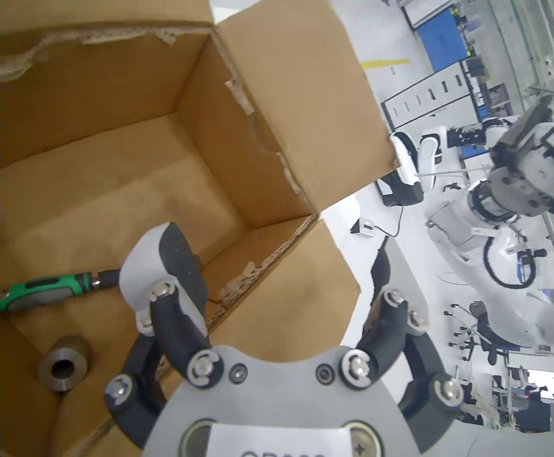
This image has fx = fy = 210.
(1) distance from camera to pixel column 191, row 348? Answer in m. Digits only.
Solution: 0.067
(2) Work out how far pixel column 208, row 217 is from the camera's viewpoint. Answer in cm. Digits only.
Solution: 32.2
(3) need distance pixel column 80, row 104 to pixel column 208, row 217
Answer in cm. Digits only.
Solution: 18.9
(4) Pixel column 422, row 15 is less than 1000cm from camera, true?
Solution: Yes.
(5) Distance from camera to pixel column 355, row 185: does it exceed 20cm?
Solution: Yes.
